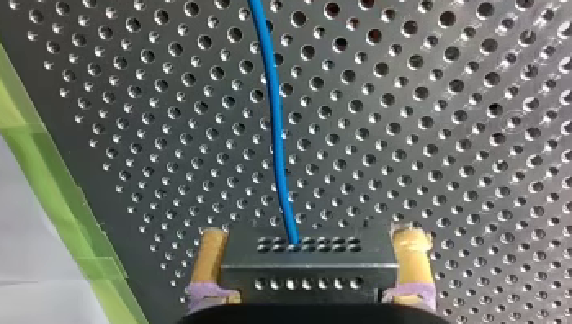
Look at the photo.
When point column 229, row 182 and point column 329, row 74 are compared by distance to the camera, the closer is point column 329, row 74.
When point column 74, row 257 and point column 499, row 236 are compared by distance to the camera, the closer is point column 499, row 236.
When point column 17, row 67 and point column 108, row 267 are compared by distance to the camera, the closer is point column 17, row 67.
